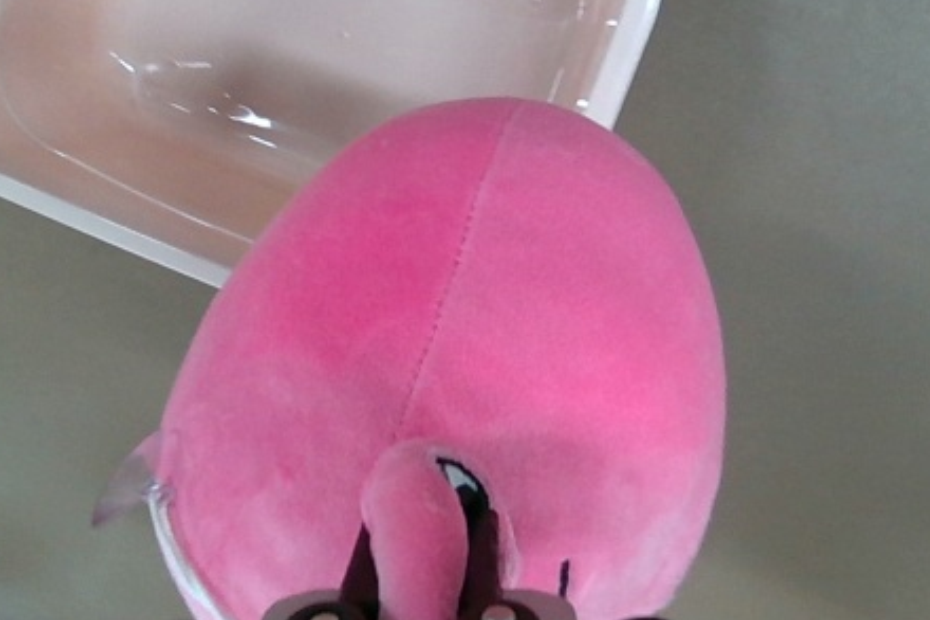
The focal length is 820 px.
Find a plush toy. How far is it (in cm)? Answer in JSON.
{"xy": [476, 295], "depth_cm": 18.6}
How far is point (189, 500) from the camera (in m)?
0.179
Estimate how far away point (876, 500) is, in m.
0.512
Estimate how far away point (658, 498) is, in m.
0.194
